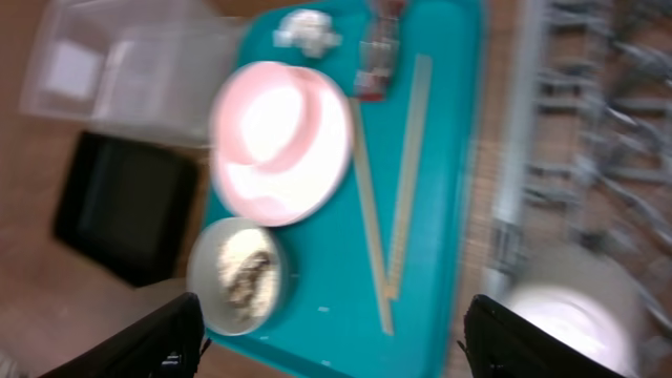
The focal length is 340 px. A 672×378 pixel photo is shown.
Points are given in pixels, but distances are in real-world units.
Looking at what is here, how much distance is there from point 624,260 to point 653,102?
118 mm

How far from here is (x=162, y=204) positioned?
1.610ft

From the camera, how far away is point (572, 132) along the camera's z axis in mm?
276

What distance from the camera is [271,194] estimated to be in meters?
0.392

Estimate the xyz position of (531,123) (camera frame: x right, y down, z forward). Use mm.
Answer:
(166, -54, 283)

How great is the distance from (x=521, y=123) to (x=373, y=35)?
15.7 centimetres

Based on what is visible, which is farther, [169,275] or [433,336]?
[169,275]

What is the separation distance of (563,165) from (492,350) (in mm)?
252

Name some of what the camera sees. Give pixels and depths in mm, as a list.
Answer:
- tray (127, 205): 529 mm
- plate (321, 171): 368 mm
- tub (116, 63): 602 mm
- bowl (242, 274): 372 mm

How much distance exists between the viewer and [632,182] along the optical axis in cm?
25.2

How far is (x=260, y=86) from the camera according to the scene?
15.38 inches

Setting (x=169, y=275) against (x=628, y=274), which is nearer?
(x=628, y=274)

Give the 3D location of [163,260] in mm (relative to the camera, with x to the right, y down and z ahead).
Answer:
(-222, 96, 444)

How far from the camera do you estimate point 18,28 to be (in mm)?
768

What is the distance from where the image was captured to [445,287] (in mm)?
296

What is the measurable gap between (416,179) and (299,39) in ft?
0.665

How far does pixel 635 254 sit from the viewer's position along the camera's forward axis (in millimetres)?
247

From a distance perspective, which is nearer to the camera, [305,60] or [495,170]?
[495,170]
